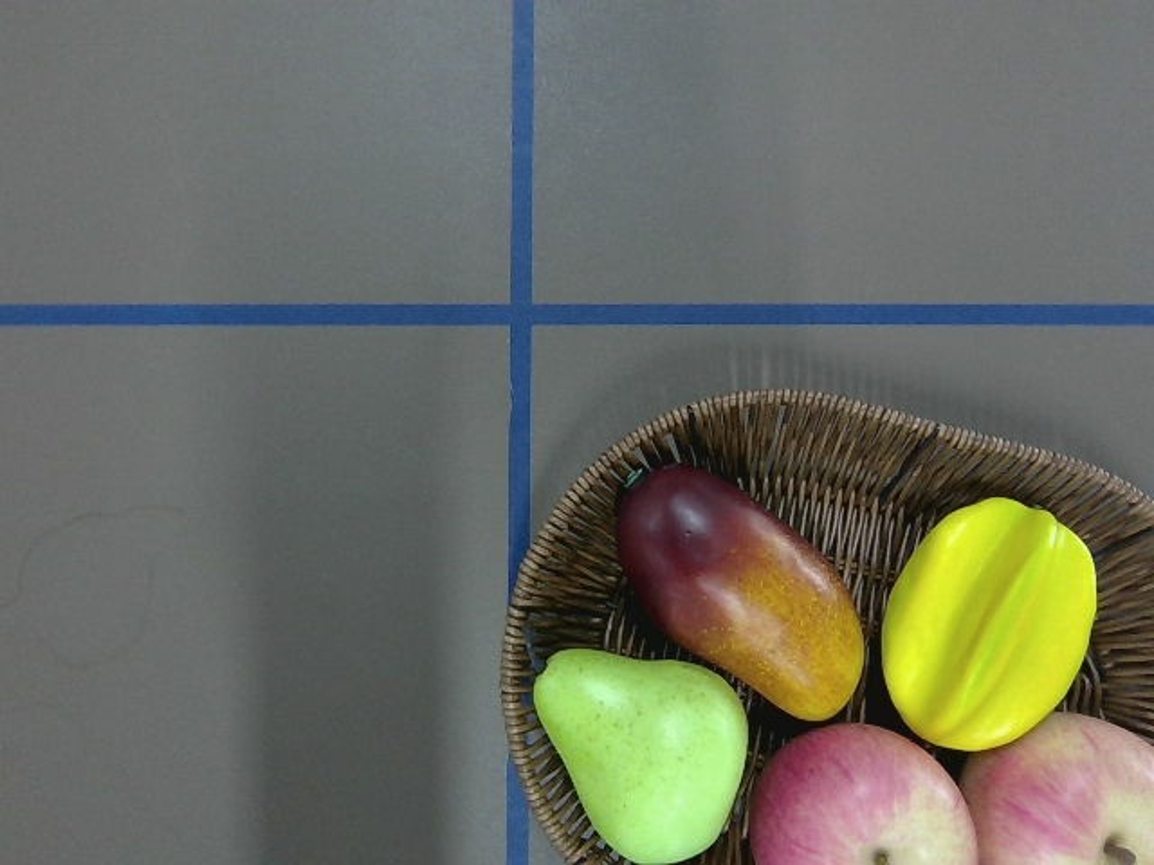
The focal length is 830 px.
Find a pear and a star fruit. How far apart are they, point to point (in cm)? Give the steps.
Pear: pixel (644, 746), depth ≈ 31.1 cm
Star fruit: pixel (987, 622), depth ≈ 31.7 cm
Gap in the image plane ≈ 13.9 cm
Depth gap = 31.7 − 31.1 = 0.6 cm
Straight-line distance = √(gap in the image plane² + depth gap²) = √(13.9² + 0.6²) = 13.9 cm
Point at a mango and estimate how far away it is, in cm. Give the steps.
Location: (740, 584)
Edge pixels: (620, 498), (859, 682)
Size in pixels = √((859 − 620)² + (682 − 498)²) = 302 px
True size ≈ 11.7 cm
Depth = focal length × true size / size in pixels = 830 × 11.7 / 302 = 32.2 cm
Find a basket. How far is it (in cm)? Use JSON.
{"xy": [794, 442], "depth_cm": 36.2}
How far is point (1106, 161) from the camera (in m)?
0.398
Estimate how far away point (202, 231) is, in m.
0.391
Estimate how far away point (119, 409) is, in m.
0.386
